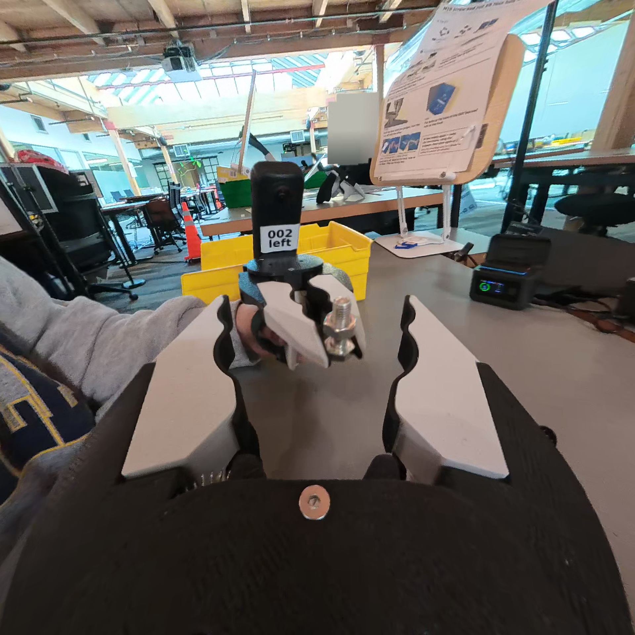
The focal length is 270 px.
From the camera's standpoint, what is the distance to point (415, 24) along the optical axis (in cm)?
500.0

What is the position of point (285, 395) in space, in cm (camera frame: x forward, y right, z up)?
(28.5, -3.4, -8.3)

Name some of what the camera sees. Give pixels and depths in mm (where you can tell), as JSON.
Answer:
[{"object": "table", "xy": [515, 371], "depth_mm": 276}, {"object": "document stand", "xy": [443, 103], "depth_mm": 559}, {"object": "yellow bin", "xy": [338, 240]}]

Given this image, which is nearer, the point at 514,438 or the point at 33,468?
the point at 514,438

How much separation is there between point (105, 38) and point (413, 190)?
611.6 cm

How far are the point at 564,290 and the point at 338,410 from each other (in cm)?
40.4

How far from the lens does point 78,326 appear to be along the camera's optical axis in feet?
0.98

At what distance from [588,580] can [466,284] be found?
489 millimetres

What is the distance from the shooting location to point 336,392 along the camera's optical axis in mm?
279

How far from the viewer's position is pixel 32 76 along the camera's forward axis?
13.675 ft

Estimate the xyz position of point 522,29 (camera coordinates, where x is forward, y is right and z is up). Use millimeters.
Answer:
(3763, 2890, 4072)

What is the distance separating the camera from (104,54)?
13.773ft

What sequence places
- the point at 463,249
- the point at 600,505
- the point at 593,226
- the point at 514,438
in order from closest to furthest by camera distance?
1. the point at 514,438
2. the point at 600,505
3. the point at 463,249
4. the point at 593,226

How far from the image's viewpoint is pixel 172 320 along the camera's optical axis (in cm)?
29.9

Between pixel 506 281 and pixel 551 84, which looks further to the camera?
pixel 551 84

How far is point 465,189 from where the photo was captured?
10.659 feet

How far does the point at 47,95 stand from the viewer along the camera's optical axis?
4.81m

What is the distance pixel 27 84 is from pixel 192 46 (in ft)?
9.83
